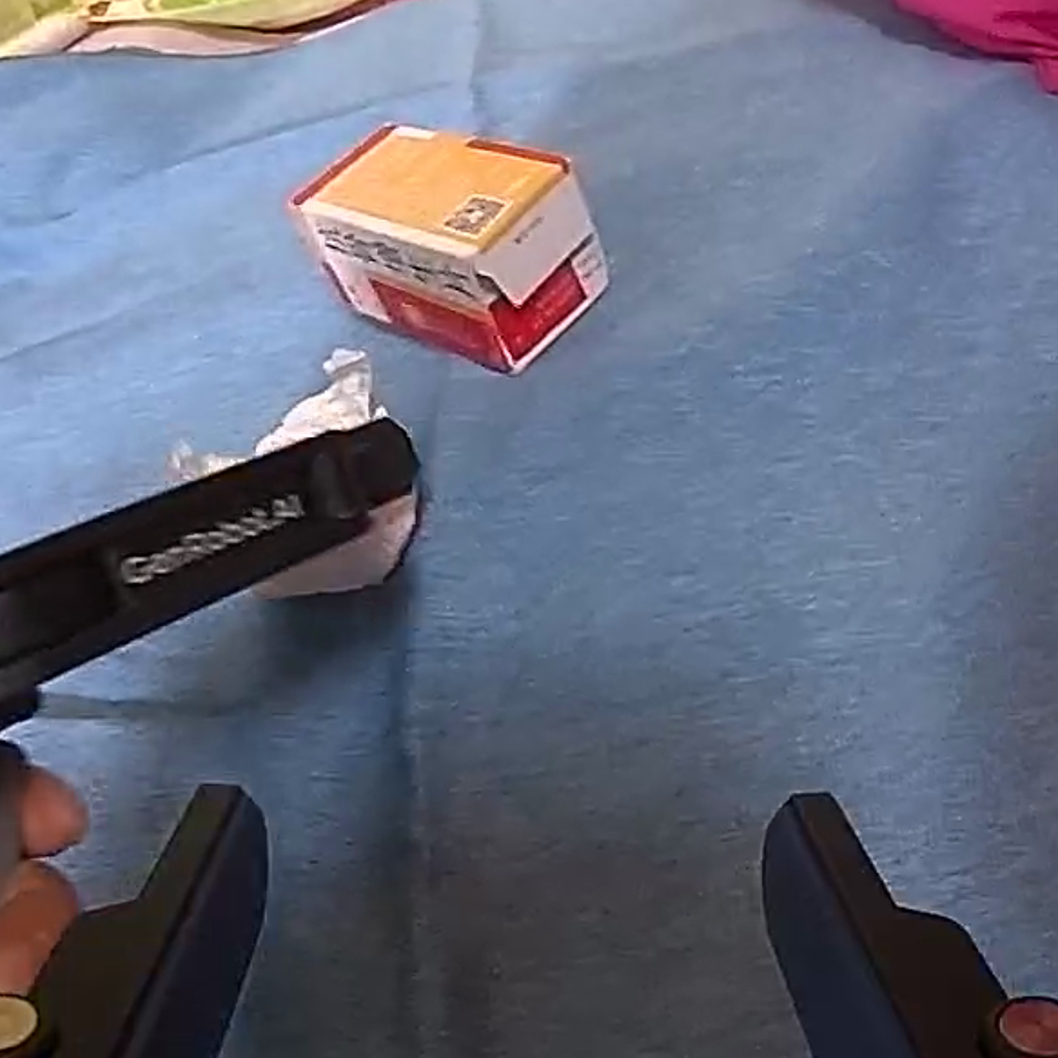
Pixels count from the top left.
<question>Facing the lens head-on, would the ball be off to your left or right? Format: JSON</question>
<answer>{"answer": "right"}</answer>
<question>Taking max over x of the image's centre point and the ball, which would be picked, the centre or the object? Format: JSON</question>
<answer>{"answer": "the centre"}</answer>
